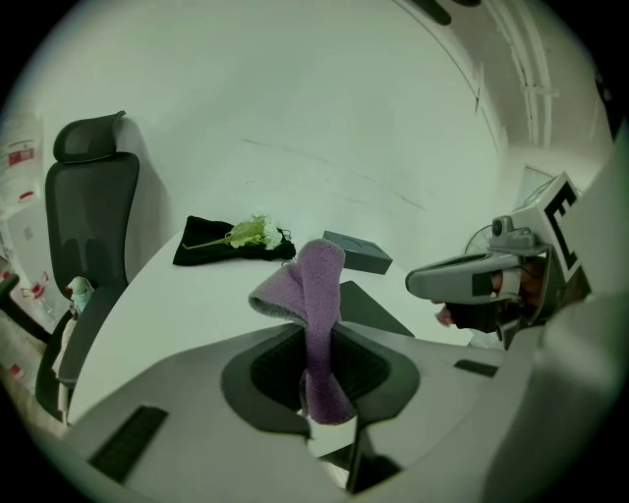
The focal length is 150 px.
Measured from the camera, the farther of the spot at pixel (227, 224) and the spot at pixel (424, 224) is the spot at pixel (424, 224).
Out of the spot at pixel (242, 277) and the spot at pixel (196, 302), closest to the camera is the spot at pixel (196, 302).
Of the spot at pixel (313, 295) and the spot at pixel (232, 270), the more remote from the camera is the spot at pixel (232, 270).
